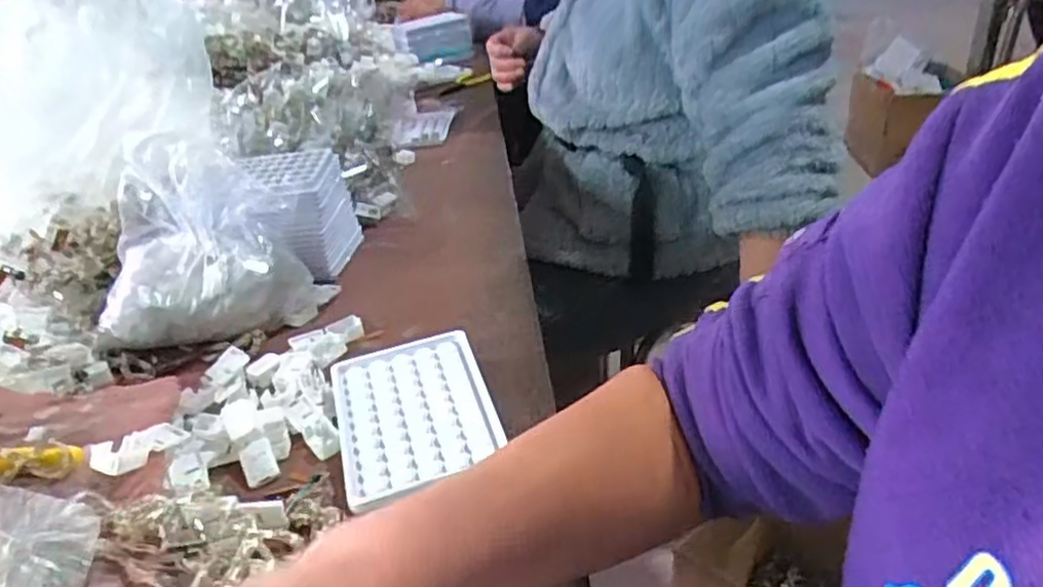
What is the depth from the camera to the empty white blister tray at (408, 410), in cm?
47.0
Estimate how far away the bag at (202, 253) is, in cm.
57.1
